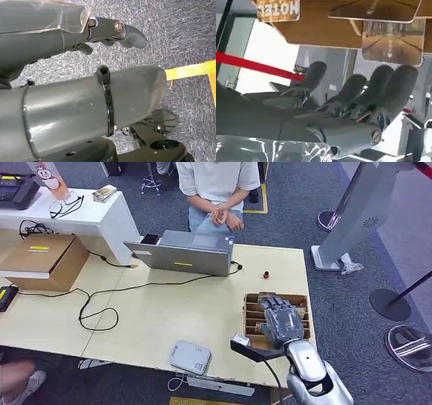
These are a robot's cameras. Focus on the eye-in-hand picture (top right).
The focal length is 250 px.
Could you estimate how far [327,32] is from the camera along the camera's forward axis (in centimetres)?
23.4

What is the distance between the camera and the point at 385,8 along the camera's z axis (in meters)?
0.133

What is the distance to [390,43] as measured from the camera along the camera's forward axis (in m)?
0.193

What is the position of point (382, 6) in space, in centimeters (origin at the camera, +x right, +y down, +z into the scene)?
(3.4, -4.3, 13.6)

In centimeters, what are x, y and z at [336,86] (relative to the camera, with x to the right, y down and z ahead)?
(7.1, 3.0, 140.3)

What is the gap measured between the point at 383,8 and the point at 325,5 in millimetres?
115

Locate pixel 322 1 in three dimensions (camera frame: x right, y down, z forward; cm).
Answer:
(-0.1, -7.9, 24.2)

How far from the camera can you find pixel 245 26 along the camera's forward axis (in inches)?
125.13

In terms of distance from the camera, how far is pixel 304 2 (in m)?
0.253

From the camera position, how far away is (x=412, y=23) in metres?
0.179

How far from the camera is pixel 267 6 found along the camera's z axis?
8.63 inches

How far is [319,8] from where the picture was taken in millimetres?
242

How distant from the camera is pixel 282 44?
11.416ft

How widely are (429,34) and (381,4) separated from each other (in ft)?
0.216
